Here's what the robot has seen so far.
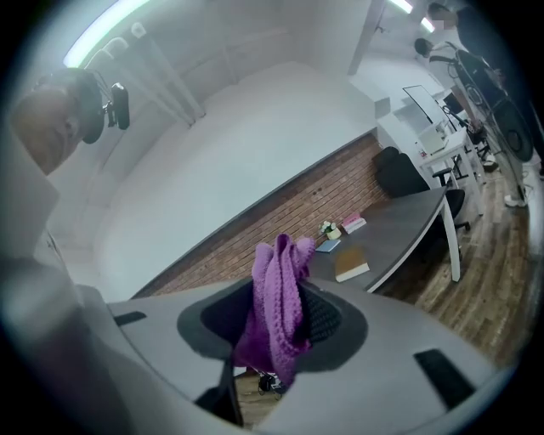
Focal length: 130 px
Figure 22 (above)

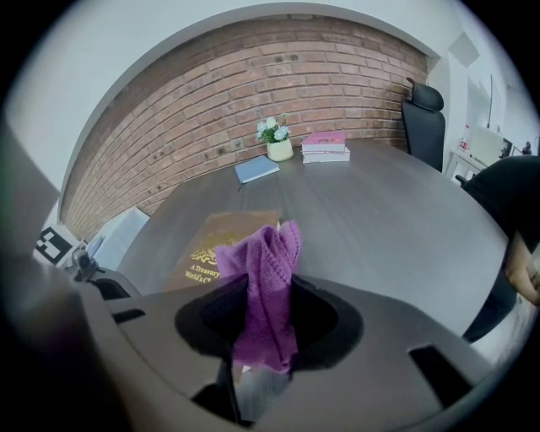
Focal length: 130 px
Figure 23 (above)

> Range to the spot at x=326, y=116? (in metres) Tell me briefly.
About 0.52 m from the camera.
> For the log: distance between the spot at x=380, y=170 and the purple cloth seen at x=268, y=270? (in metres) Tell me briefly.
My estimate is 0.46 m.
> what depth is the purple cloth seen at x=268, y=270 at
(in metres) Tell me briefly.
Close to 0.09 m.
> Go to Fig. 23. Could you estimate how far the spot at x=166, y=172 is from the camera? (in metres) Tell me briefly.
The camera is 0.64 m from the spot at x=166, y=172.
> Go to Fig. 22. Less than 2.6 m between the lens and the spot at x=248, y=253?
Yes.
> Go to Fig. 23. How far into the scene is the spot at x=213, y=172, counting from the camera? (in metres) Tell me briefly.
About 0.64 m.
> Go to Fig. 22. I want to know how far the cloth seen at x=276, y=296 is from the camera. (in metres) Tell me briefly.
The cloth seen at x=276, y=296 sits about 0.09 m away.
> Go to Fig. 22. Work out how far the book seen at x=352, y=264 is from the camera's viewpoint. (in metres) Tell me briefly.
Estimated at 0.50 m.
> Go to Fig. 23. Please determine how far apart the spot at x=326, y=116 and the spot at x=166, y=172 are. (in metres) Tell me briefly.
~0.96 m
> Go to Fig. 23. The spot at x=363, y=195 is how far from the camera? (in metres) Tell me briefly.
Looks like 0.25 m.
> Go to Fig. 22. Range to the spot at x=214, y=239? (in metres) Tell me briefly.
1.31 m, roughly.
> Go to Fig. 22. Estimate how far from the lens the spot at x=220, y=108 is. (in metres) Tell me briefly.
The spot at x=220, y=108 sits about 1.28 m away.
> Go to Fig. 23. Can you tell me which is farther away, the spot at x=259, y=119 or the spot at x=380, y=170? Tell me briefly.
That would be the spot at x=259, y=119.
